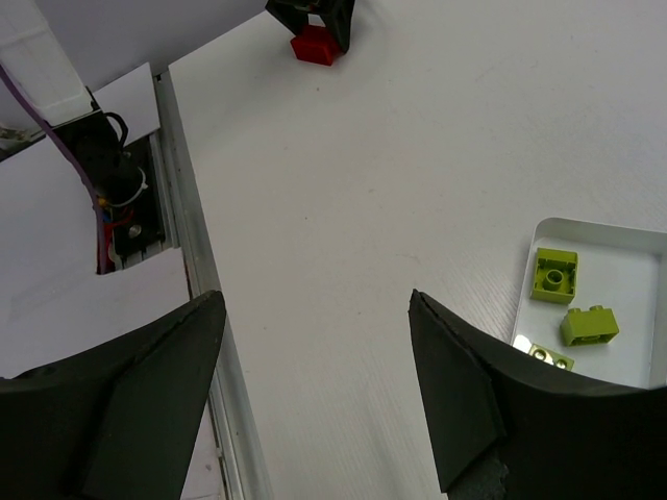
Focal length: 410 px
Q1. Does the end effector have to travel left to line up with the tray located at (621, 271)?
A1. no

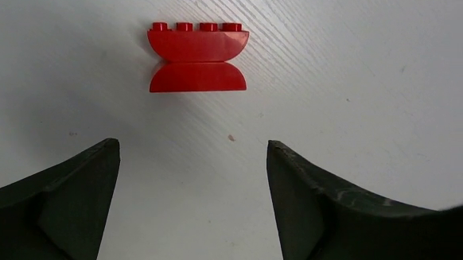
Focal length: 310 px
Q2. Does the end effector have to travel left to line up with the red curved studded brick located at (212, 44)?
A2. no

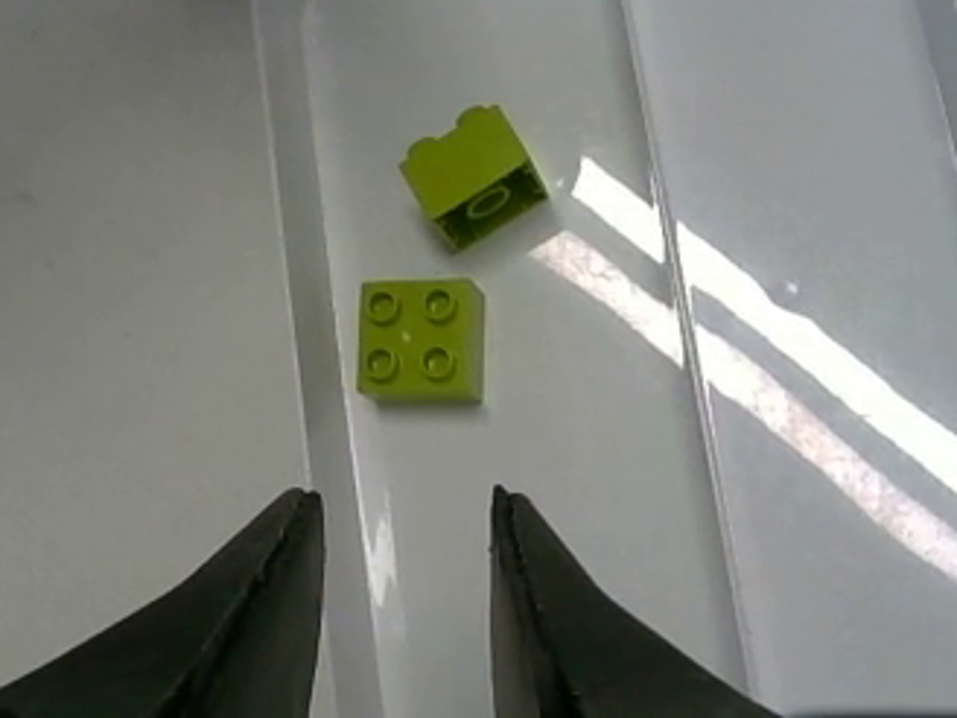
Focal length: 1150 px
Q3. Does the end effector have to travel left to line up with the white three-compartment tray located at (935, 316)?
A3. no

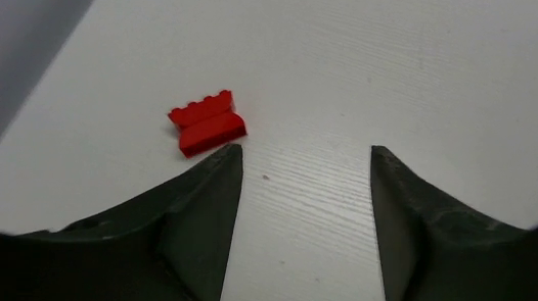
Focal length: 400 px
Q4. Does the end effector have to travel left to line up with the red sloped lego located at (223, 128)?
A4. yes

